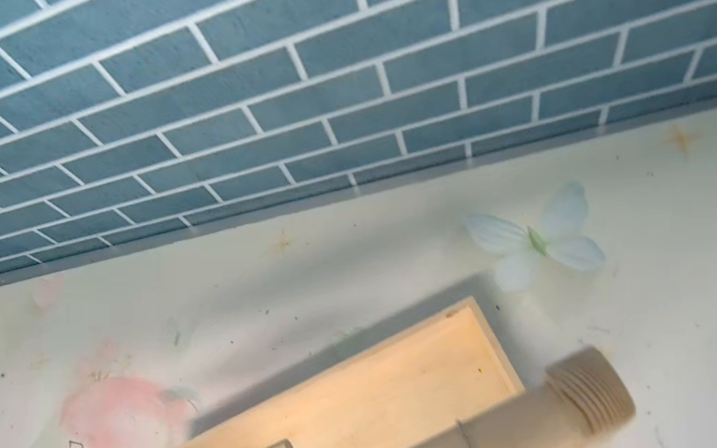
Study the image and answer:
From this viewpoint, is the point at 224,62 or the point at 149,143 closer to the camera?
the point at 224,62

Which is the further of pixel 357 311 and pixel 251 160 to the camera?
pixel 251 160

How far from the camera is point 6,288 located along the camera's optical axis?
0.600m

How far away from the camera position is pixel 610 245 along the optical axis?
42.6 centimetres

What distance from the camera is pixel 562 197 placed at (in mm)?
459

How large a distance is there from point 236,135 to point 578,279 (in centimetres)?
33.9

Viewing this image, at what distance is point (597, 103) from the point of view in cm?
48.1

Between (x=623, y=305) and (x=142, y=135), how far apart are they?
45.7 centimetres

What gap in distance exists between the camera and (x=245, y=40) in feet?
1.281

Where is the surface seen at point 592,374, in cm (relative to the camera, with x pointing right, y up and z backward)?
(6.9, -4.3, -14.3)

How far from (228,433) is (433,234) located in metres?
0.263

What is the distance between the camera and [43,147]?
1.517ft

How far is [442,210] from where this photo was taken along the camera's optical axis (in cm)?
48.4

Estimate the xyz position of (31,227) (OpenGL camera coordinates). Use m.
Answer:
(-0.417, -0.005, -0.568)

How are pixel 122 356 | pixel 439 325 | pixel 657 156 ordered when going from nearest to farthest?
pixel 439 325 → pixel 657 156 → pixel 122 356

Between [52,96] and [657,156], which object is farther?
[657,156]

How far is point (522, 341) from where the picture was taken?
1.325ft

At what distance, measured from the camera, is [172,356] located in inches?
19.03

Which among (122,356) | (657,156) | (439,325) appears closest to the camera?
(439,325)

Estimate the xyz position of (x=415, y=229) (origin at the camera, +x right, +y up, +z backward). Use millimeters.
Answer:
(56, -8, -483)

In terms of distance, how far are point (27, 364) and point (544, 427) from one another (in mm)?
612

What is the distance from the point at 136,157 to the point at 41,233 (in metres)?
0.216

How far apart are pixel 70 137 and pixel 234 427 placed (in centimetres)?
30.8
